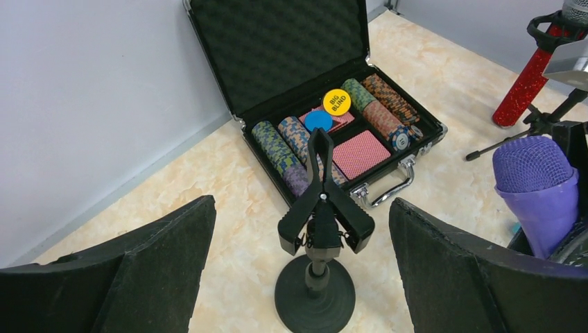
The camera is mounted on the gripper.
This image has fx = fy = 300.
What distance separates point (425, 273) from point (376, 104)?
A: 95.9 centimeters
B: 420.4 centimeters
C: 45.8 centimeters
D: 200.8 centimeters

C

Point (430, 286) from point (324, 253), distance?
A: 10.5 centimeters
B: 6.9 centimeters

B

Tell me how far it is between point (436, 23) and point (101, 309).
A: 88.9 centimeters
B: 138.6 centimeters

A

Report the depth value at point (436, 23).
A: 151.1 centimeters
B: 75.6 centimeters
C: 213.5 centimeters
D: 106.9 centimeters

B

